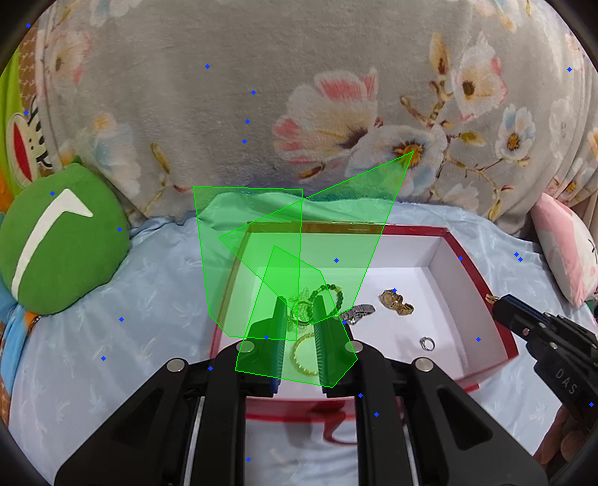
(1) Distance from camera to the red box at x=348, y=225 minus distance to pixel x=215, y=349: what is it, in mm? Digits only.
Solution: 153
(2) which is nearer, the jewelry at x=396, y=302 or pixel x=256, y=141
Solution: jewelry at x=396, y=302
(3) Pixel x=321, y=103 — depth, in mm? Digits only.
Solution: 319
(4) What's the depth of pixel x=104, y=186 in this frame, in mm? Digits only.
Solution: 352
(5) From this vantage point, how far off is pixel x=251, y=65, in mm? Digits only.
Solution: 262
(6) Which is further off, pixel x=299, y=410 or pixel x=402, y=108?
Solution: pixel x=402, y=108
